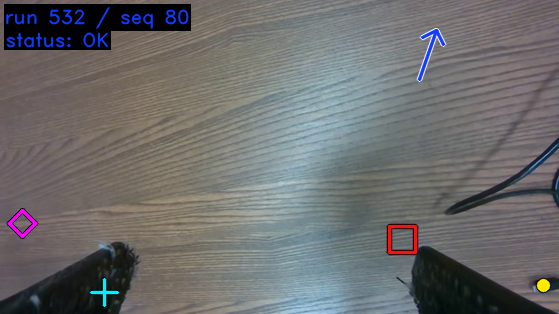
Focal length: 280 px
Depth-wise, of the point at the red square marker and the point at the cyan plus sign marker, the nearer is the point at the cyan plus sign marker.
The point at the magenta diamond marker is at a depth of 0.489 m.
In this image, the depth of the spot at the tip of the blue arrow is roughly 0.337 m.
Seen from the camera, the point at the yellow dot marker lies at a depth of 0.323 m.
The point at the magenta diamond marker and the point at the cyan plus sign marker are 0.578 m apart.
